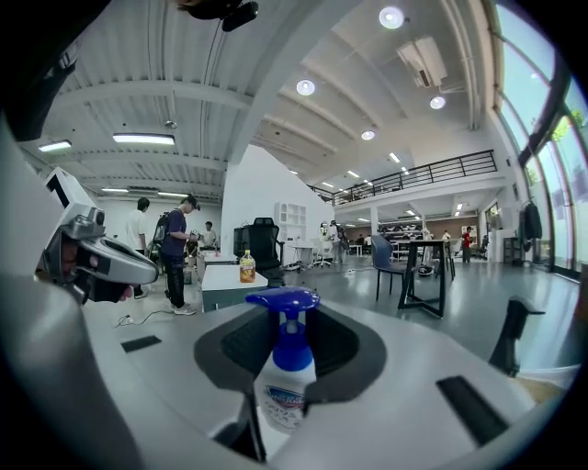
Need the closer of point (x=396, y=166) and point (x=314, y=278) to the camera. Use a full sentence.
When point (x=396, y=166) and point (x=314, y=278) are compared by distance to the camera, the closer is point (x=314, y=278).
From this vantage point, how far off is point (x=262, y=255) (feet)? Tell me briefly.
Measured from the camera, point (x=262, y=255) is 7.3 feet away.
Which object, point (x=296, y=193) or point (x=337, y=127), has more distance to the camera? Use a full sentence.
Between point (x=296, y=193) and point (x=337, y=127), the more distant from the lens is point (x=337, y=127).
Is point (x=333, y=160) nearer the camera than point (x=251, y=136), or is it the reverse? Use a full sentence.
When point (x=333, y=160) and point (x=251, y=136) are compared by distance to the camera, the closer is point (x=251, y=136).
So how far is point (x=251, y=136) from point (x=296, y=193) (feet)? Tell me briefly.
Point (x=251, y=136) and point (x=296, y=193) sit about 8.9 feet from each other.
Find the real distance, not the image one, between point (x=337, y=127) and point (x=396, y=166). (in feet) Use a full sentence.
The real-world distance between point (x=337, y=127) and point (x=396, y=166) is approximately 13.5 feet.
